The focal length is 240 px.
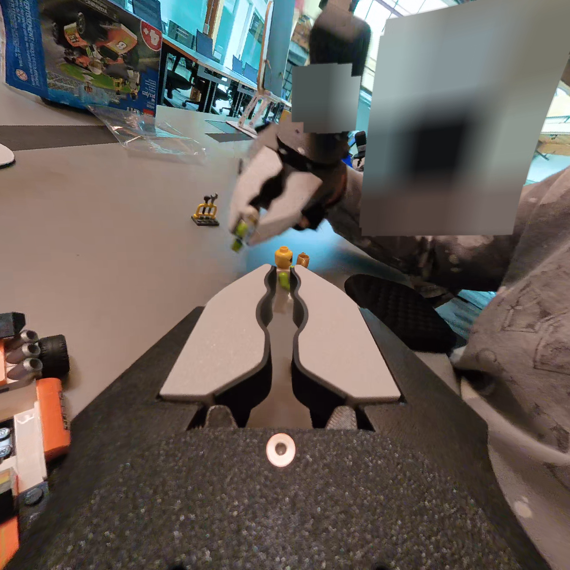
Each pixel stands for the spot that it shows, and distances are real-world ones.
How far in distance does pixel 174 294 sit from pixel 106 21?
1.430 feet

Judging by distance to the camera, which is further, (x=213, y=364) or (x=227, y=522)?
(x=213, y=364)

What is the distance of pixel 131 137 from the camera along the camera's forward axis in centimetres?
36.8

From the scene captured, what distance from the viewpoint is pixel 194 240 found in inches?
10.61

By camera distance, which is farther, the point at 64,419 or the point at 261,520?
the point at 64,419

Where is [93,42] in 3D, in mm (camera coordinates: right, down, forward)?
(-273, -346, 340)

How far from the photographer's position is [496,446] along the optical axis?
9.21 inches

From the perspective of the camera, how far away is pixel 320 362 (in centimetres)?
7.2

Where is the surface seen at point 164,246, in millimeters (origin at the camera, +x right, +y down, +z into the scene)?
(-121, -39, 240)

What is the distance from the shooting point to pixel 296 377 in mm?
73

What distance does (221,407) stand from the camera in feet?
0.19

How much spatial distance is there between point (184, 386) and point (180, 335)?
21 millimetres

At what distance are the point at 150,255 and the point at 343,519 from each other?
237mm

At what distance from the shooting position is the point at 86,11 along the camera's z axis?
32.1 cm

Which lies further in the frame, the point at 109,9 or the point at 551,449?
the point at 109,9

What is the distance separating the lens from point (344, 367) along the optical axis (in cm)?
7.1

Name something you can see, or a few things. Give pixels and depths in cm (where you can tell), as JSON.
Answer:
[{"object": "yellow tool rack", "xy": [206, 213], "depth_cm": 32.2}, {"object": "clear bag", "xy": [154, 135]}, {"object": "small tan cup", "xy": [302, 259]}]

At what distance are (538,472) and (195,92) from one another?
17.265 ft
